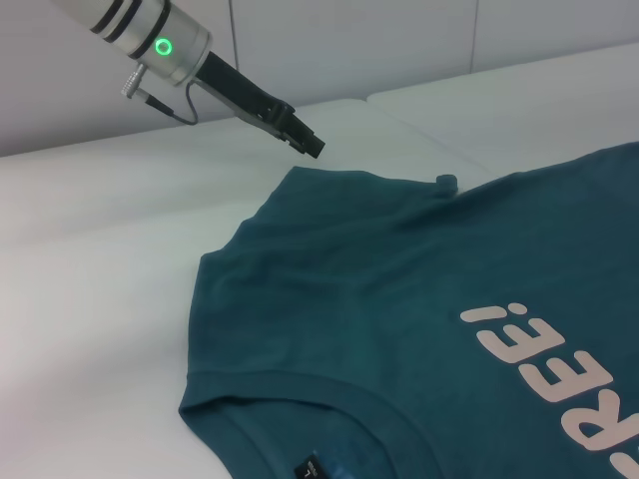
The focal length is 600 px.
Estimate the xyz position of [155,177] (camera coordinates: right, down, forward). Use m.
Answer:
(-0.190, -0.073, 0.680)

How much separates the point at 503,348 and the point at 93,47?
621 millimetres

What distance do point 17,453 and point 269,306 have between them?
0.19 m

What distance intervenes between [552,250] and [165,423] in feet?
1.14

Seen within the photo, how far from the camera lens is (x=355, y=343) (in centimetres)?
42.8

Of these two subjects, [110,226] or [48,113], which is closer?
[110,226]

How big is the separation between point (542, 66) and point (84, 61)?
708 millimetres

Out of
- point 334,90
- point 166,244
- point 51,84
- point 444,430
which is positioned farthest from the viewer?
point 334,90

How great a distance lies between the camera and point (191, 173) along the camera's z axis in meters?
0.69

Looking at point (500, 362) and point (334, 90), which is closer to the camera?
point (500, 362)

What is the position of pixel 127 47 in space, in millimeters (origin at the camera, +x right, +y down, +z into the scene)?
(-159, -157, 491)

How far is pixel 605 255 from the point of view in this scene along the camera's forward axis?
0.52 meters

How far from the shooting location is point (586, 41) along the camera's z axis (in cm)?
107.7

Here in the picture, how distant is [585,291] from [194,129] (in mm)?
538

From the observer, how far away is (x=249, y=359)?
416 mm

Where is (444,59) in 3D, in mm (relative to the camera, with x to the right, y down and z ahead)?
(192, -296, 982)

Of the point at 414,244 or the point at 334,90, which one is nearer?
the point at 414,244

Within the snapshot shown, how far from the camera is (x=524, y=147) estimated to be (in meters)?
0.73

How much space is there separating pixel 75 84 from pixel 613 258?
649 millimetres

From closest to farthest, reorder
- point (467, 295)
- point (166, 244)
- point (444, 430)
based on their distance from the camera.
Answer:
point (444, 430) → point (467, 295) → point (166, 244)

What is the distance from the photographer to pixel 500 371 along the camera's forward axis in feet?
1.31

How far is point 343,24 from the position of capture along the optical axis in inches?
34.69

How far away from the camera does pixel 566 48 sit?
1.07 m
